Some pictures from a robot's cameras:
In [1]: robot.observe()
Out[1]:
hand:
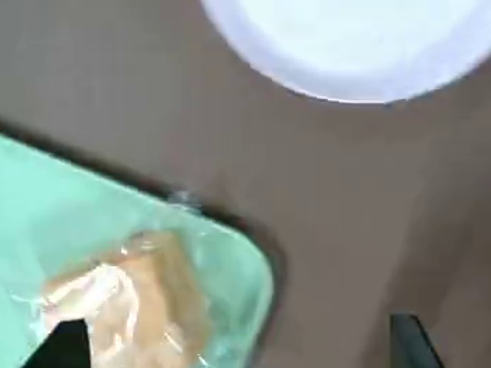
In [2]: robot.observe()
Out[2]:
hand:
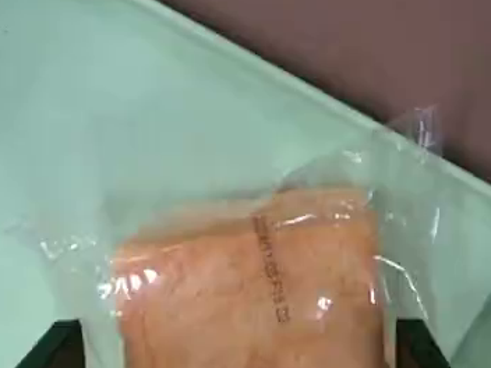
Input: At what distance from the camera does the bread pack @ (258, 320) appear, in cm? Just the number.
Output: 14.9
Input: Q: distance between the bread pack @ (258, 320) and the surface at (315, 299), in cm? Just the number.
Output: 1.6
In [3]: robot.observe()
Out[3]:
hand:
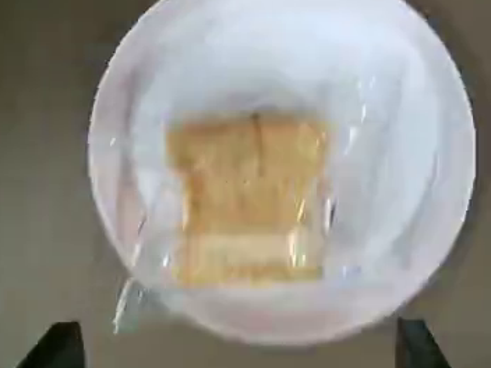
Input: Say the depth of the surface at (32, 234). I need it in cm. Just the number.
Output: 30.6
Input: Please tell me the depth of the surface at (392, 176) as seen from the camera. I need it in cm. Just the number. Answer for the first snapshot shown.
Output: 30.7
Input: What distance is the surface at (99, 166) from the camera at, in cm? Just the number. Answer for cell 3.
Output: 28.2
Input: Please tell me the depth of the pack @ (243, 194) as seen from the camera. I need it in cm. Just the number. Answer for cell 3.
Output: 27.6
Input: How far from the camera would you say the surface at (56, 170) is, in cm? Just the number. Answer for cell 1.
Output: 33.2
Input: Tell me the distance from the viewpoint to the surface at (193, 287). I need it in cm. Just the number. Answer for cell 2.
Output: 15.1
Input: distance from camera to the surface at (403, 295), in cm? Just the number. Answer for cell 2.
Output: 18.4
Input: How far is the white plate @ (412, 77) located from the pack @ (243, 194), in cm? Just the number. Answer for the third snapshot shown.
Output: 10.2
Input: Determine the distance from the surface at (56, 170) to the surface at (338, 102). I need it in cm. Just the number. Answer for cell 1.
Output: 17.3
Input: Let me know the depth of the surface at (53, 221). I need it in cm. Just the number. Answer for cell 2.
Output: 19.4
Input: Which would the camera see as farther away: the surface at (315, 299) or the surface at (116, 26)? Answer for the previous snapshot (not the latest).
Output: surface at (116, 26)
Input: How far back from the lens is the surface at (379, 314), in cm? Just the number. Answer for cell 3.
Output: 26.7
